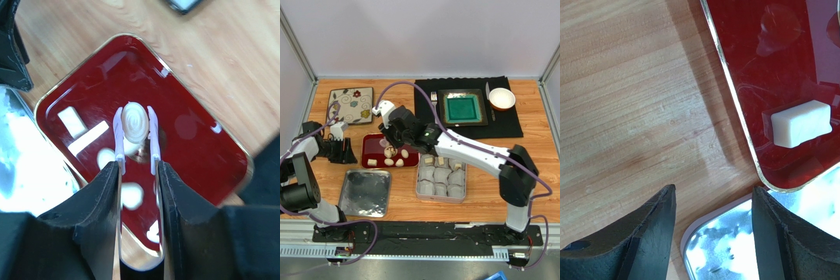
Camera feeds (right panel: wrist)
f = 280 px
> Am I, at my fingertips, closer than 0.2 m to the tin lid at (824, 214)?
yes
